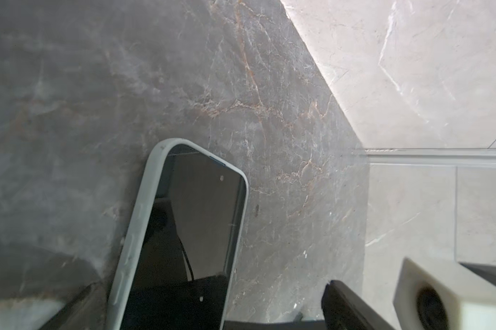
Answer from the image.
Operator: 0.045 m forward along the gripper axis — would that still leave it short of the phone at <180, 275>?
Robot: no
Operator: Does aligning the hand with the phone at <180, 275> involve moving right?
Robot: no
